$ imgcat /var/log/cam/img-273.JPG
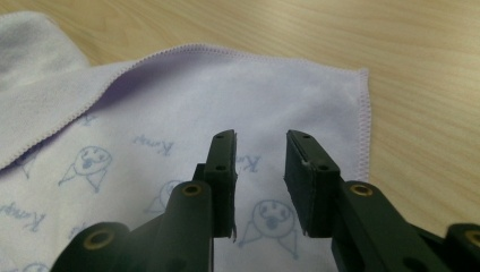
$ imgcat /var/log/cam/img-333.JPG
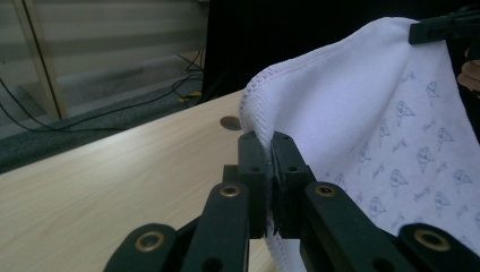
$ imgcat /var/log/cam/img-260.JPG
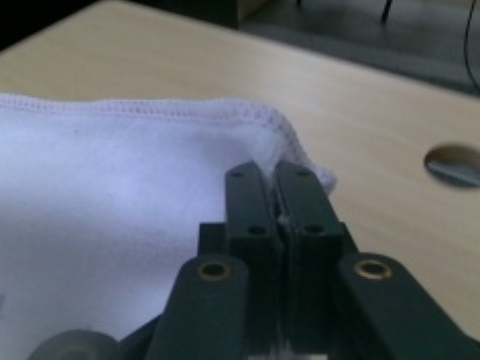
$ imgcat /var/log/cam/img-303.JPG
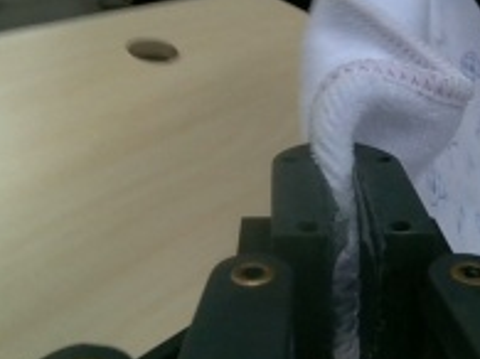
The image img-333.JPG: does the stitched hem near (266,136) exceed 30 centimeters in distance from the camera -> no
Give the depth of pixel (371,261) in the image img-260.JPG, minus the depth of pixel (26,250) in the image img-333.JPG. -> -17.7 centimeters
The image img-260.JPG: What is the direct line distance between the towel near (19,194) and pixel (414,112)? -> 32.6 centimeters
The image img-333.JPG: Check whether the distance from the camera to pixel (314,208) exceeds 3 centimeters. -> yes
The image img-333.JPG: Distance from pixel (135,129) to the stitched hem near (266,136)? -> 37.2 centimeters
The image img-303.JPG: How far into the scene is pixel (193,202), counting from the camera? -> 36.1 centimeters
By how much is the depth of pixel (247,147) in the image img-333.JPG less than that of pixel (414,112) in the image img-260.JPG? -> 28.4 centimeters
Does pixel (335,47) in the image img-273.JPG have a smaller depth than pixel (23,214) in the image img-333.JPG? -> yes
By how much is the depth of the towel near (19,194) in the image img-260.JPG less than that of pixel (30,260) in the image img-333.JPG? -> 9.8 centimeters
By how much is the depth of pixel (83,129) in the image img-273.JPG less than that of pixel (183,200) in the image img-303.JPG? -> 22.2 centimeters
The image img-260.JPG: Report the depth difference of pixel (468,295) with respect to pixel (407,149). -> -9.0 centimeters
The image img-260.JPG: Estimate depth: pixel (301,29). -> 190.6 centimeters
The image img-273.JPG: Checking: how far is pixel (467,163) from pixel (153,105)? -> 17.9 centimeters
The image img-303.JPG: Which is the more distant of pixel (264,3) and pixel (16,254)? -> pixel (264,3)
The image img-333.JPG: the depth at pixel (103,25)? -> 126.7 centimeters
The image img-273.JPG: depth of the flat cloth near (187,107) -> 16.2 centimeters
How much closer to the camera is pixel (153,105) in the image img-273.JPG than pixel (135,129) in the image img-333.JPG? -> 25.8 centimeters
